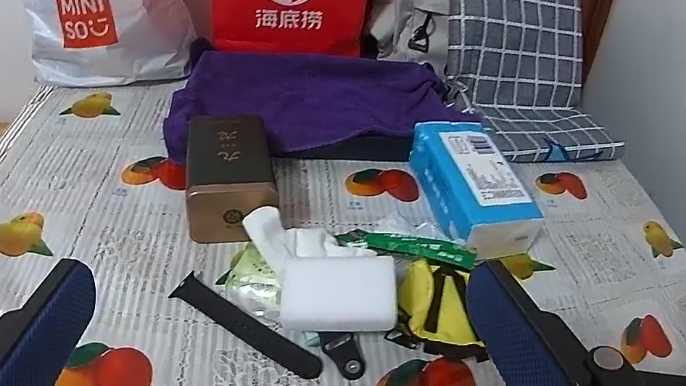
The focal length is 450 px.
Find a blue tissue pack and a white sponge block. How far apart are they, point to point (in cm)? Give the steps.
Blue tissue pack: at (480, 203), depth: about 37.7 cm
White sponge block: at (339, 295), depth: about 29.2 cm
Gap across the image: about 15.0 cm
Depth gap = 37.7 - 29.2 = 8.5 cm
Total distance = sqrt(gap across the image^2 + depth gap^2) = sqrt(15.0^2 + 8.5^2) = 17.2 cm
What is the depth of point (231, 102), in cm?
59.2
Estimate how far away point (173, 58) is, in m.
0.624
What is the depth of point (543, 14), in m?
0.603
